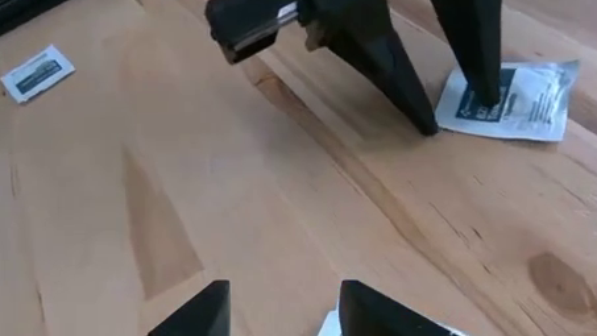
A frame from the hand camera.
> What forward distance along the approach axis separates the fingertips from the small white packet near column 527, row 117 (inches)?
Approximately 4.3 inches
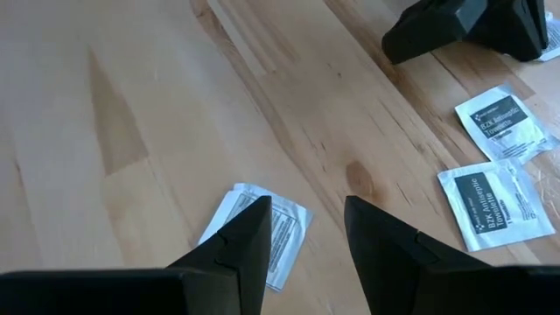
> What forward distance along the approach axis separates the fingertips from the white packet near column 493, row 196 (inches)?
Approximately 2.5 inches
